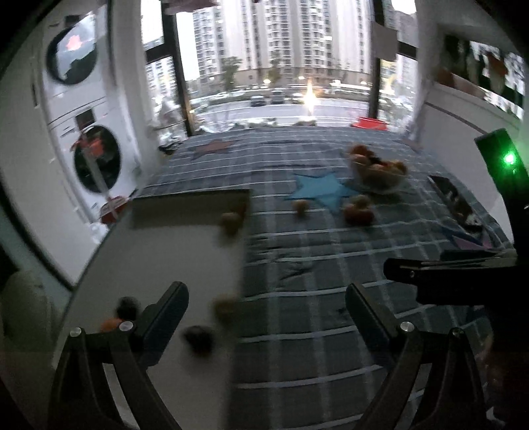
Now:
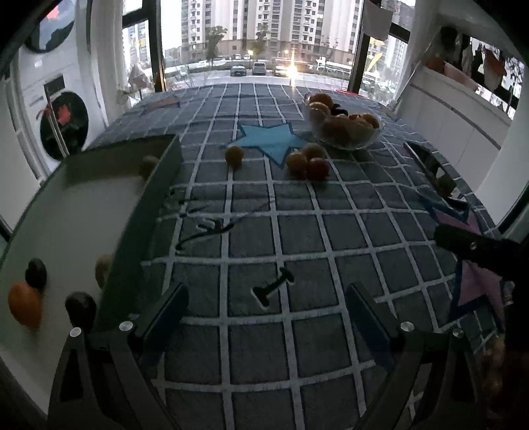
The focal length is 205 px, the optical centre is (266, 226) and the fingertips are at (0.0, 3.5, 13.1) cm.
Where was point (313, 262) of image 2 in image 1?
[370, 288]
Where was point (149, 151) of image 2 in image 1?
[227, 203]
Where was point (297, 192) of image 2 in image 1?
[353, 237]
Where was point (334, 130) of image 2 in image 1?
[373, 180]
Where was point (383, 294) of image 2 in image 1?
[416, 307]
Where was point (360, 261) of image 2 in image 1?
[401, 285]
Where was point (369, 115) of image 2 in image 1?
[400, 162]
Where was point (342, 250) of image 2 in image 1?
[388, 279]
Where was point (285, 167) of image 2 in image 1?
[341, 216]
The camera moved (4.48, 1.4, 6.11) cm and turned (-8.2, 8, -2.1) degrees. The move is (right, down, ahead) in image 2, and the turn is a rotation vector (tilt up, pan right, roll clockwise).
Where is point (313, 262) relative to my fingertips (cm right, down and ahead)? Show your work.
Same point in image 1: (370, 288)
Lens distortion: too large to triangulate
Estimated depth ≈ 14.5 cm
Right of the camera = (x − centre x) × depth / focal length = (313 − 266) × 14.5 / 205 = 3.3 cm
Down from the camera = (y − centre y) × depth / focal length = (262 − 226) × 14.5 / 205 = 2.5 cm
From the fingertips = (right, down, depth) − fingertips = (3.3, 2.5, 14.5) − (0.0, 3.5, 13.1) = (3.3, -1.0, 1.4) cm
Would closing now pinch that exact spot? no
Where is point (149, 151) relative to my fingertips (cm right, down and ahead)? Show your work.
Same point in image 1: (227, 203)
Lens distortion: too large to triangulate
Estimated depth ≈ 20.1 cm
Right of the camera ≈ -13.7 cm
Down from the camera ≈ -8.8 cm
From the fingertips = (right, down, depth) − fingertips = (-13.7, -8.8, 20.1) − (0.0, 3.5, 13.1) = (-13.7, -12.3, 7.0) cm
Would closing now pinch that exact spot? no
